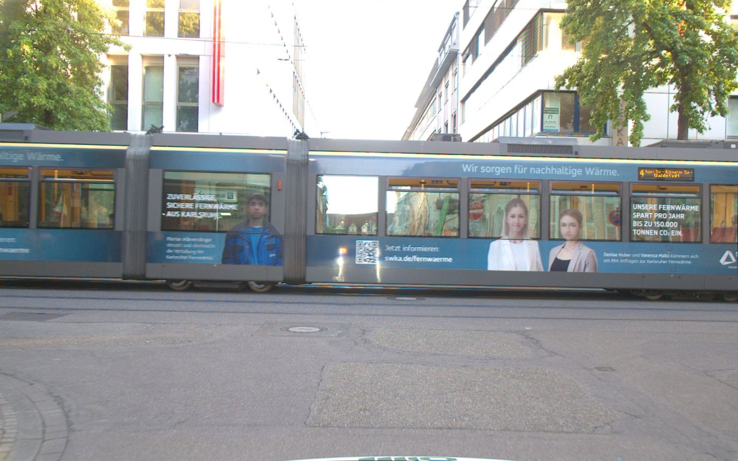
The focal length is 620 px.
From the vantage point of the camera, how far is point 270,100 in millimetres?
29252

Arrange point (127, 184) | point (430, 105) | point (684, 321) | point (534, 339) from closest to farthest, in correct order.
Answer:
point (534, 339)
point (684, 321)
point (127, 184)
point (430, 105)

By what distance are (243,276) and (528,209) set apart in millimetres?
6339

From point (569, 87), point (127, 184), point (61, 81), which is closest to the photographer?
point (127, 184)

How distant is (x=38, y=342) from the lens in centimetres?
798

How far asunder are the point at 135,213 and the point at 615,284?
1052 centimetres

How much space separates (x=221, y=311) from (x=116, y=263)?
3587mm

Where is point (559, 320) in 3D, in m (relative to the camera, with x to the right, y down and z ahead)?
(3.24, 1.56, 10.90)

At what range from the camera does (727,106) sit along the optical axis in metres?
24.8

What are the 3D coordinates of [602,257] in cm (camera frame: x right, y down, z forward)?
(498, 64, 1360)

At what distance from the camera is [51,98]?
1915cm

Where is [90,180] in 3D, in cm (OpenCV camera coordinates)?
(-715, -111, 1557)

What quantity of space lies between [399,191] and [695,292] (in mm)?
7031

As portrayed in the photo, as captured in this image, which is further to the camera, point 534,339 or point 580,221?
point 580,221

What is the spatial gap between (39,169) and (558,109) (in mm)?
19035

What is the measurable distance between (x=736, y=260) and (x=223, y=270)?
11219 mm

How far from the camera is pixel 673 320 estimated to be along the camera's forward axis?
1116 centimetres

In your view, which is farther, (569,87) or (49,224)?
(569,87)

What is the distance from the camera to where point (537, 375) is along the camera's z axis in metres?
6.68

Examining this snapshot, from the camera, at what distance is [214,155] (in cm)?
1343

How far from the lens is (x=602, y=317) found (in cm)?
1128

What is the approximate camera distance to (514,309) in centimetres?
1230
